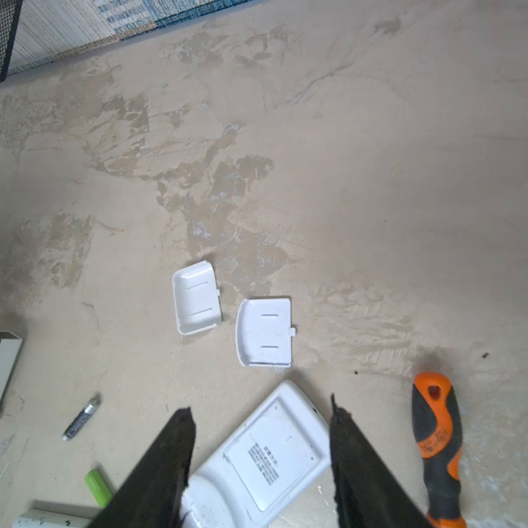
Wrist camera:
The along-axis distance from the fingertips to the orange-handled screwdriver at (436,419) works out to 2.0 inches.
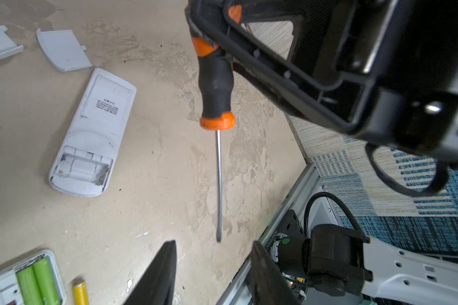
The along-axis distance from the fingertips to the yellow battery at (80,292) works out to 1.9 inches.
